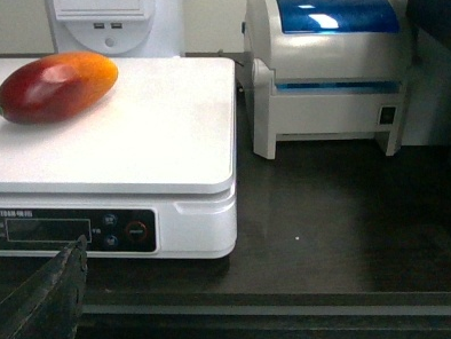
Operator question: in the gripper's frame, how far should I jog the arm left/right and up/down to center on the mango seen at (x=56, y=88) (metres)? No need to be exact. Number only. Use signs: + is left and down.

[0.16, 0.09]

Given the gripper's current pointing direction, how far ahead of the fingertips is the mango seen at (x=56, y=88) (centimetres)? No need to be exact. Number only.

30

